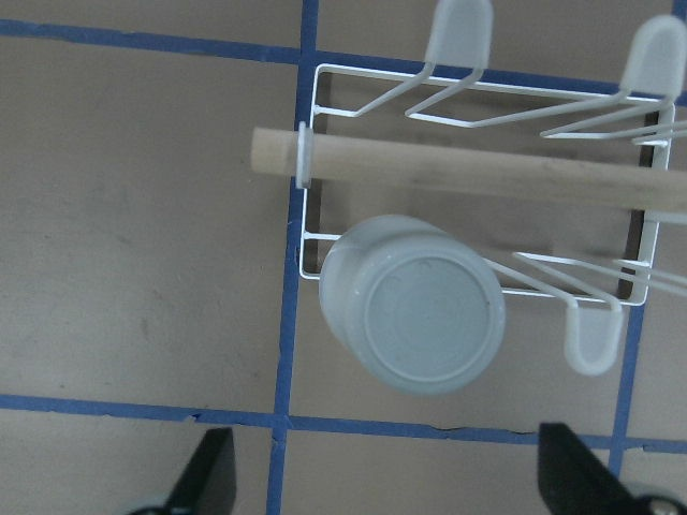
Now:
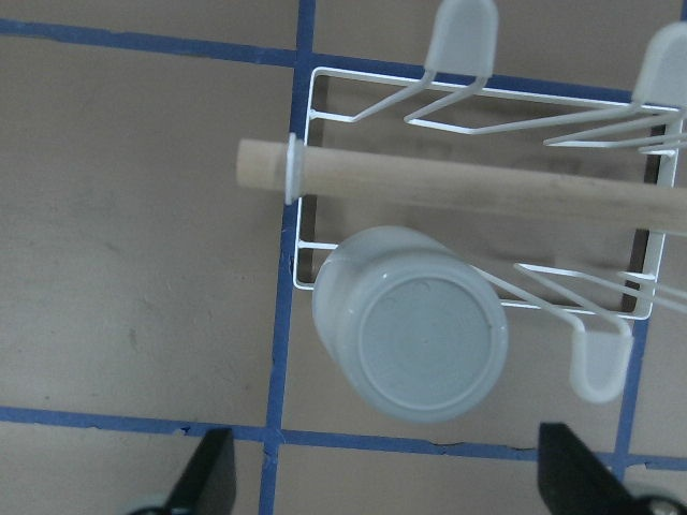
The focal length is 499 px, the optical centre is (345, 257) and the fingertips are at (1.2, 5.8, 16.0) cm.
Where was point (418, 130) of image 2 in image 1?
[418, 124]
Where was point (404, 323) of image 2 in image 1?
[408, 301]
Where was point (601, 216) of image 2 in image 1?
[591, 198]
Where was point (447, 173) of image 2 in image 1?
[446, 157]
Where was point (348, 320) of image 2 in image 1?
[354, 301]
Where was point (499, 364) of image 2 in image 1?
[497, 340]
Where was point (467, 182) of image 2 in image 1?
[465, 166]
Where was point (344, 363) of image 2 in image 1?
[351, 342]
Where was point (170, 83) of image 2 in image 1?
[178, 81]
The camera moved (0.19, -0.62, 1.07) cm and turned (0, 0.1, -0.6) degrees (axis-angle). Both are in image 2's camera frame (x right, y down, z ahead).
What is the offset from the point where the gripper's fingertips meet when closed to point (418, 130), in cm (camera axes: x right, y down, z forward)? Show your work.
Same point in image 1: (418, 124)
Lens distortion: small
Without the rotation = (418, 124) rotated by (0, -0.1, 0.6) degrees = (418, 125)
Disparity in y = 125 - 130 = -5 px, too small to triangulate
Depth ~ 30.9 cm
Right of the camera = (x - centre x) * depth / focal length = (418 - 345) * 30.9 / 499 = 4.5 cm
Down from the camera = (y - centre y) * depth / focal length = (130 - 257) * 30.9 / 499 = -7.9 cm
Offset = (right, down, depth) - fingertips = (4.5, -7.9, 30.9) - (1.2, 5.8, 16.0) = (3.3, -13.7, 14.9) cm
Would the fingertips close on that exact spot? no
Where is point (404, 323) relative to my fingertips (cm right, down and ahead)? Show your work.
Same point in image 1: (408, 301)
Lens distortion: small
Without the rotation = (408, 301) rotated by (0, -0.1, 0.6) degrees = (407, 302)
Disparity in y = 302 - 323 = -21 px
Pixels from centre = 302 - 257 = 45 px
Depth = (focal length * move down - pixels from centre * move ahead) / disparity = (499 * (-0.62) - 45 * 1.07) / (-21) = (-309.38 - 48.15) / (-21) = -357.53 / (-21) = 17.0 cm
Right of the camera = (x - centre x) * depth / focal length = (404 - 345) * 17.0 / 499 = 2.0 cm
Down from the camera = (y - centre y) * depth / focal length = (323 - 257) * 17.0 / 499 = 2.2 cm
Offset = (right, down, depth) - fingertips = (2.0, 2.2, 17.0) - (1.2, 5.8, 16.0) = (0.8, -3.6, 1.0) cm
Would the fingertips close on that exact spot? no
